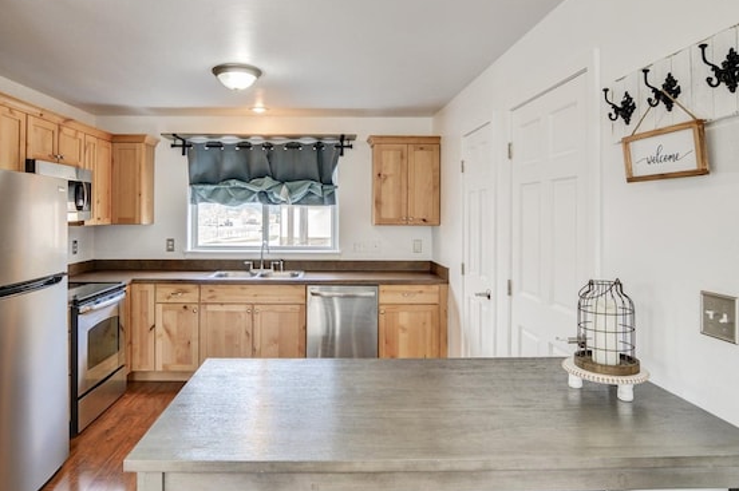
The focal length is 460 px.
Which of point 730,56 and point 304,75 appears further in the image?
point 304,75

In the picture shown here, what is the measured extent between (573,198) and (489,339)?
122cm

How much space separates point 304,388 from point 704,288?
1.19 metres

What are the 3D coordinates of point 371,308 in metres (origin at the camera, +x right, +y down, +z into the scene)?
(0.01, 0.52, 3.83)

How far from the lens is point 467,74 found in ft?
10.1

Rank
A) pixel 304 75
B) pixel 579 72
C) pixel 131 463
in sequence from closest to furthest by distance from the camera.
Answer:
pixel 131 463 < pixel 579 72 < pixel 304 75

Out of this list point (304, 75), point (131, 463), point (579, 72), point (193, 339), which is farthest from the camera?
point (193, 339)

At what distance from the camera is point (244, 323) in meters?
3.80

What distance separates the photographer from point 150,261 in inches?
171

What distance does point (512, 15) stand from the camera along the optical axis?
2.20 m

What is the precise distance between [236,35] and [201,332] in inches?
94.7

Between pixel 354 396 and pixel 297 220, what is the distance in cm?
324

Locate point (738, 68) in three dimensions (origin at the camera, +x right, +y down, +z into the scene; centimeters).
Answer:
(89, -43, 116)

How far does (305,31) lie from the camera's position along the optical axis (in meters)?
2.36

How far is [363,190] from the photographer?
14.7 ft

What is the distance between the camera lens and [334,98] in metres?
3.66

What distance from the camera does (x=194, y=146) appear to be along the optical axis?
427cm

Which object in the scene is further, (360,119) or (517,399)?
(360,119)

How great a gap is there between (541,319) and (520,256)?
0.38 m

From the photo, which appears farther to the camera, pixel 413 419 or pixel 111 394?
pixel 111 394

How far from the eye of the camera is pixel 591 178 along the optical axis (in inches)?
71.1

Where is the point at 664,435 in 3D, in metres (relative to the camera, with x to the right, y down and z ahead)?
(0.73, 0.47, 1.19)

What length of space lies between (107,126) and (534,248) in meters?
3.94
